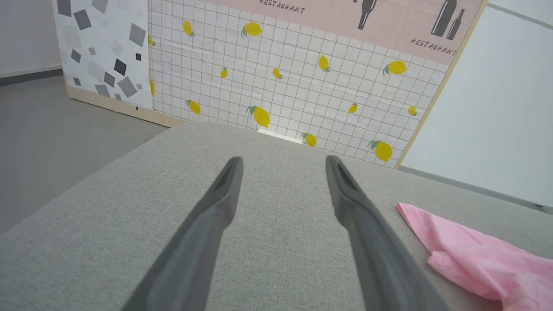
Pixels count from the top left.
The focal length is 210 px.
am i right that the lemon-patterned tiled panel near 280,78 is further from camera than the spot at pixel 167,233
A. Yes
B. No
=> A
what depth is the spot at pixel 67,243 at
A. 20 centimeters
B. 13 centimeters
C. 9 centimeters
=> A
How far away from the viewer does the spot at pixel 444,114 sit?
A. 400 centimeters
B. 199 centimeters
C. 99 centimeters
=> C
